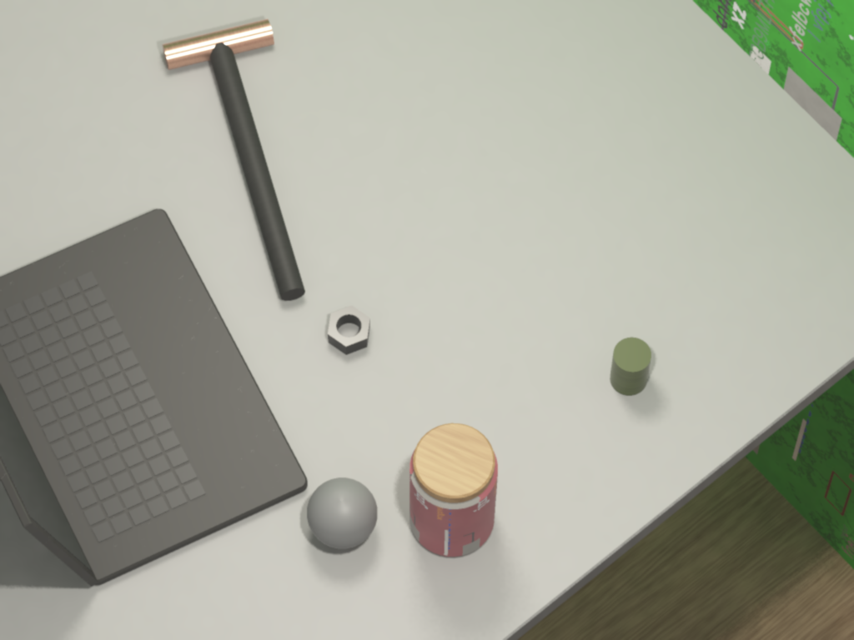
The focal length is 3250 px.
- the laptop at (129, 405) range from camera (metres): 3.12
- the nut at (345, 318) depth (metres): 3.16
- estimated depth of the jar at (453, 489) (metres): 2.94
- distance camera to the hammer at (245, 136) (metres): 3.23
